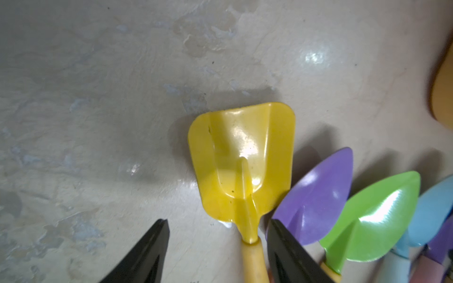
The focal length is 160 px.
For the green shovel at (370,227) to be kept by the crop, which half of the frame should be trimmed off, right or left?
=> left
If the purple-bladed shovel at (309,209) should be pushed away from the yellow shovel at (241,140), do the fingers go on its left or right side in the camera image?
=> left
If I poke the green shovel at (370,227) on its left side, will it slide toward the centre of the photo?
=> no
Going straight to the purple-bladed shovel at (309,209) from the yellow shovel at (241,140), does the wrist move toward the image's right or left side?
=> right
